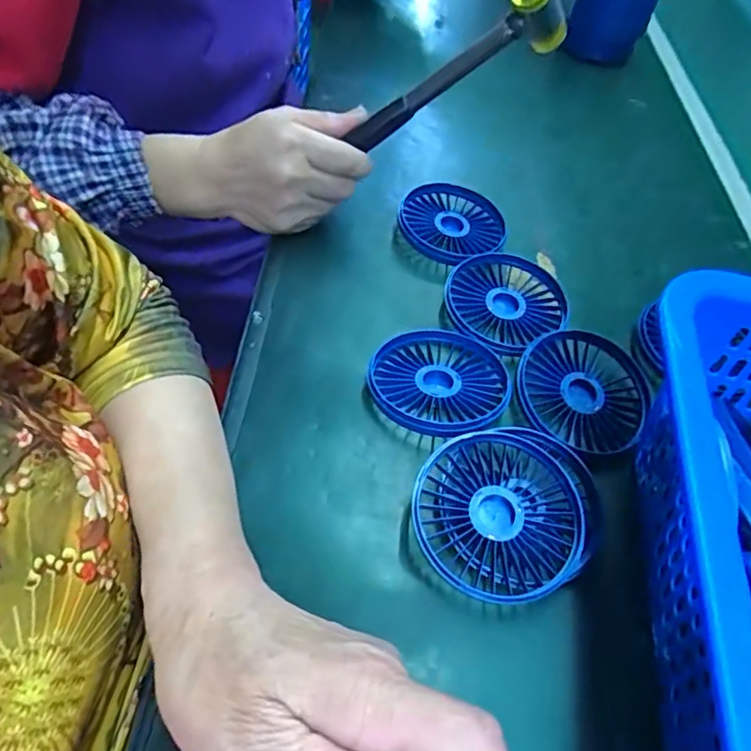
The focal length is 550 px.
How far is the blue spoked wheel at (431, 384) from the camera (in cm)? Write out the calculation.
Opposite edges: (366, 384), (511, 384)
True size ≈ 9.1 cm
Size in pixels = 511 - 366 = 145 px
Distance from the camera = focal length · true size / size in pixels = 550 · 9.1 / 145 = 34.5 cm
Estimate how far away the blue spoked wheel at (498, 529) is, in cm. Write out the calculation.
Opposite edges: (410, 518), (584, 518)
True size ≈ 9.4 cm
Size in pixels = 584 - 410 = 174 px
Distance from the camera = focal length · true size / size in pixels = 550 · 9.4 / 174 = 29.7 cm
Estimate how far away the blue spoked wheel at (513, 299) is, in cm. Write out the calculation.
Opposite edges: (443, 303), (567, 303)
True size ≈ 9.2 cm
Size in pixels = 567 - 443 = 124 px
Distance from the camera = focal length · true size / size in pixels = 550 · 9.2 / 124 = 40.8 cm
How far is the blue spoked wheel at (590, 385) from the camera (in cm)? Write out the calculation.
Opposite edges: (515, 391), (649, 392)
True size ≈ 8.7 cm
Size in pixels = √((649 - 515)² + (392 - 391)²) = 134 px
Distance from the camera = focal length · true size / size in pixels = 550 · 8.7 / 134 = 35.7 cm
